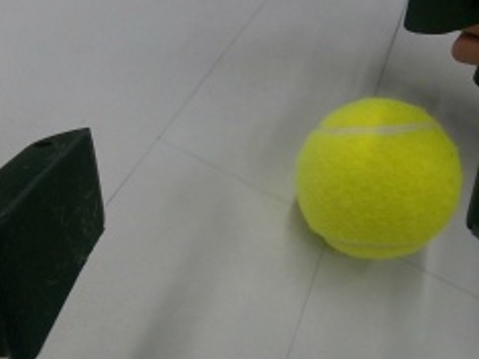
How wide does the tennis ball measure?
0.062 m
